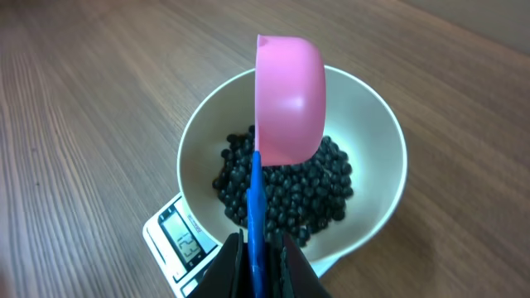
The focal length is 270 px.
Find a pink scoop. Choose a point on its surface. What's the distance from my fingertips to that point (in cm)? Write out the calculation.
Where the fingertips would meet: pixel (261, 247), depth ≈ 9.5 cm
Pink scoop: pixel (290, 64), depth ≈ 12.4 cm
Forward = object depth − fingertip depth = 12.4 − 9.5 = 2.9 cm
Right of the fingertips ≈ 1.3 cm
Down from the fingertips ≈ -7.3 cm
Total distance = √(forward² + right² + down²) = √(2.9² + 1.3² + (-7.3)²) = 8.0 cm
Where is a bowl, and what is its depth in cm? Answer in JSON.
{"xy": [361, 127], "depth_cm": 23.3}
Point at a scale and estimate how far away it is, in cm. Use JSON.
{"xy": [185, 251], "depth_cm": 25.9}
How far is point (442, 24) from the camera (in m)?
0.365
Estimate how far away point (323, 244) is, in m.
0.209
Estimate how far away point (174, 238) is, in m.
0.266
